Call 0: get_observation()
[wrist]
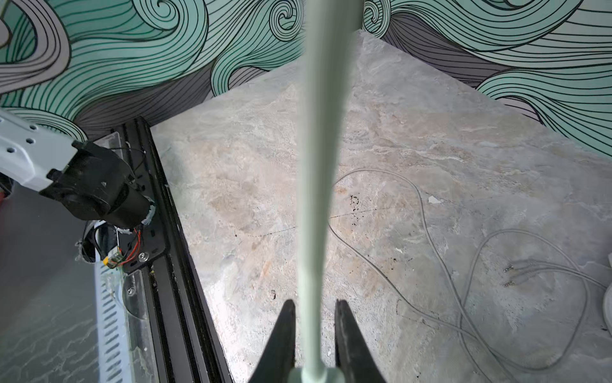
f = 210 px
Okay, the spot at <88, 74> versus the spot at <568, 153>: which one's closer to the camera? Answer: the spot at <568, 153>
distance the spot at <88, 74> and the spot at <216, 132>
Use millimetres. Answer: roughly 291 millimetres
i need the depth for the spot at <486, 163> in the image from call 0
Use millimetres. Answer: roughly 414 millimetres
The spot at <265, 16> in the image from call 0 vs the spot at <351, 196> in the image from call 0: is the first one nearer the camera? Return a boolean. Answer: false
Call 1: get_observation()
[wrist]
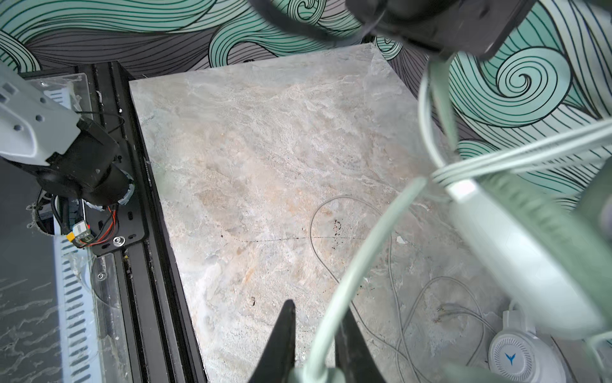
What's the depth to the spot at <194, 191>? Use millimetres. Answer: roughly 412 millimetres
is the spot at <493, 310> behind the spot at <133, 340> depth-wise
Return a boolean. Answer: true
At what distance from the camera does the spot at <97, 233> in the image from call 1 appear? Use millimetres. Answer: roughly 341 millimetres
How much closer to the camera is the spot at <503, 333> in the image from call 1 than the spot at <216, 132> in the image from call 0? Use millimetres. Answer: 146 millimetres
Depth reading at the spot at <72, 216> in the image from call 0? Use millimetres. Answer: roughly 428 millimetres
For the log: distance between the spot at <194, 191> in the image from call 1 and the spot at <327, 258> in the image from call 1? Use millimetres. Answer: roughly 283 millimetres
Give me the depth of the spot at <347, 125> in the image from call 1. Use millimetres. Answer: roughly 562 millimetres
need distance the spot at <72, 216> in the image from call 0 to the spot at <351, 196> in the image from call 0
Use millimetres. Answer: roughly 554 millimetres
